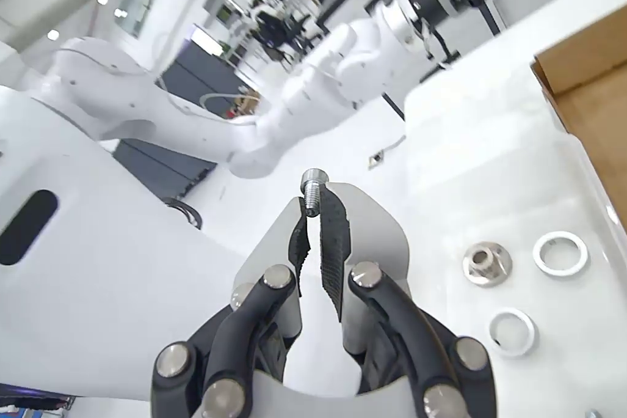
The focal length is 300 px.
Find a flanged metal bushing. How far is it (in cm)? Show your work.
Position in the image: (486, 263)
Edge pixels: (487, 242), (487, 287)
Apparent size = 287 − 242 = 45 px
True size ≈ 5.3 cm
Distance = focal length × true size / apparent size = 300 × 5.3 / 45 = 35.3 cm
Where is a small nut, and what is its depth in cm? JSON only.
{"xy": [593, 417], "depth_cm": 21.9}
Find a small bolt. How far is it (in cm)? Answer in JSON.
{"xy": [312, 190], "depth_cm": 12.9}
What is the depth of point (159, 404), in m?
0.062
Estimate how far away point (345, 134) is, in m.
2.385
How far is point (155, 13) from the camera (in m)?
5.175
